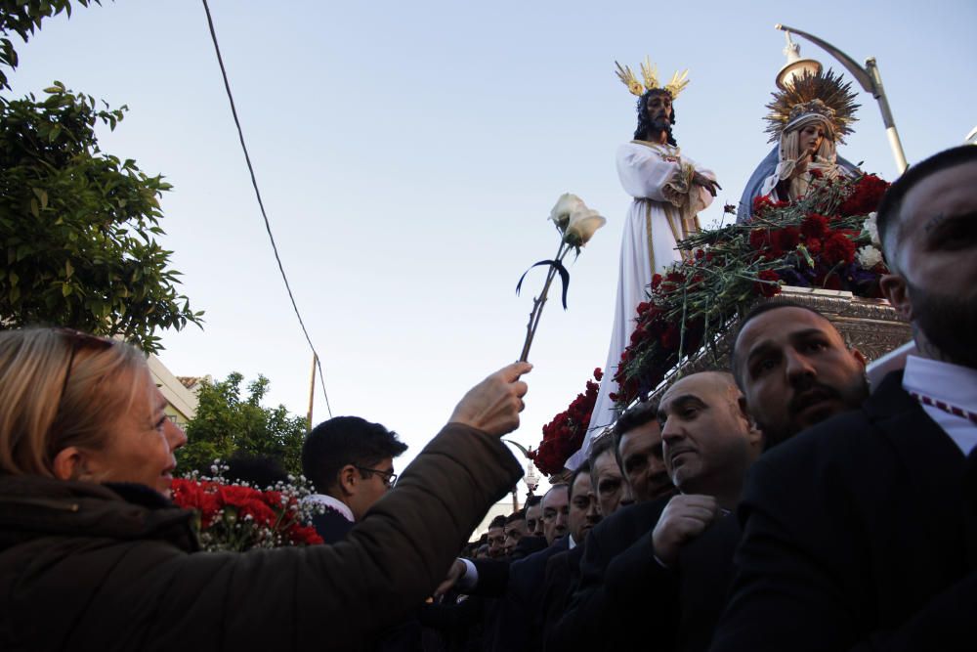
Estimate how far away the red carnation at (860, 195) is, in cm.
426.6
